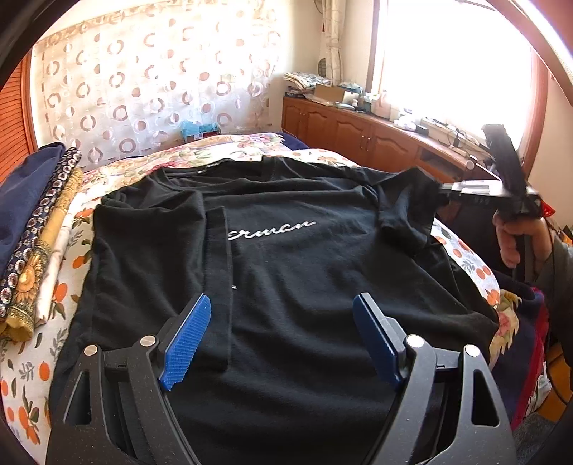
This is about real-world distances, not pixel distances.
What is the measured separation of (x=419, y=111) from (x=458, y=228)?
1.119 meters

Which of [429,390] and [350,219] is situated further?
[350,219]

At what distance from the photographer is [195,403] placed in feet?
0.341

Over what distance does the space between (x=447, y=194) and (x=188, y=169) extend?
40.2 cm

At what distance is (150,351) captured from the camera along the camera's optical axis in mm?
63

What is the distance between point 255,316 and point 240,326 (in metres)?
0.014

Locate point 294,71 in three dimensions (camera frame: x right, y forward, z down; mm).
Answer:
(141, 1768, -1730)

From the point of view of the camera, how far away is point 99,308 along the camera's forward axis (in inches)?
5.48

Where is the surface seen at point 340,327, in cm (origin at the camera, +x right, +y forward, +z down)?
(4.6, 15.9, 6.8)

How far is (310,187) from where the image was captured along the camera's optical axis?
0.310m

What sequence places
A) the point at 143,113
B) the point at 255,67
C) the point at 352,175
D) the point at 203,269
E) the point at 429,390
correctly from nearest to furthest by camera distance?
the point at 429,390 → the point at 203,269 → the point at 352,175 → the point at 143,113 → the point at 255,67

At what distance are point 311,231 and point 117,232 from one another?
22.4cm

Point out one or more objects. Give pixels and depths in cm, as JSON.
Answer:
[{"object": "black T-shirt", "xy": [287, 272], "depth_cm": 20.0}]

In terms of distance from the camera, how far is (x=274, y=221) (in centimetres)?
25.5

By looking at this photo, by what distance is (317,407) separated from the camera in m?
0.106

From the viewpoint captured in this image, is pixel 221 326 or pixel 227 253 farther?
pixel 227 253

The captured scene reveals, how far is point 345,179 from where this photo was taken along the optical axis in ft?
1.110

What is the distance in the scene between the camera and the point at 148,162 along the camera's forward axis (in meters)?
1.025
